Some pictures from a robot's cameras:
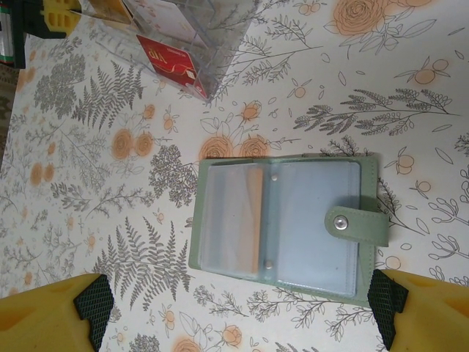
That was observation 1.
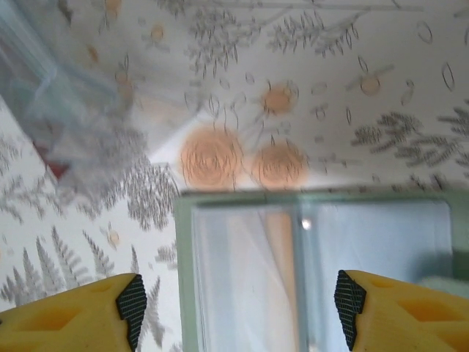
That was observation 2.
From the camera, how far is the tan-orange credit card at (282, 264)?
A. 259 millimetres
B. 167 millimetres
B
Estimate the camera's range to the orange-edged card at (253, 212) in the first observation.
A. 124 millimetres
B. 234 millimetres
B
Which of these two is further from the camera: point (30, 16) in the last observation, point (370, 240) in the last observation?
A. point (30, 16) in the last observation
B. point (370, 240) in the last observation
A
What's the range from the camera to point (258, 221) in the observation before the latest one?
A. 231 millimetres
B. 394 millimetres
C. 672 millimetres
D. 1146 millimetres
A
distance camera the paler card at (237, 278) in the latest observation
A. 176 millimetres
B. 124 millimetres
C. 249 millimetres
A
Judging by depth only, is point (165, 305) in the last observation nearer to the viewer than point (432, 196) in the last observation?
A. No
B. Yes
A
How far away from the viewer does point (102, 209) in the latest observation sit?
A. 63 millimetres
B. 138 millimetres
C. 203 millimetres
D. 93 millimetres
C
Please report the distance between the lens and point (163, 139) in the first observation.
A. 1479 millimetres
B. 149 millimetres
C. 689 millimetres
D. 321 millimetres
D
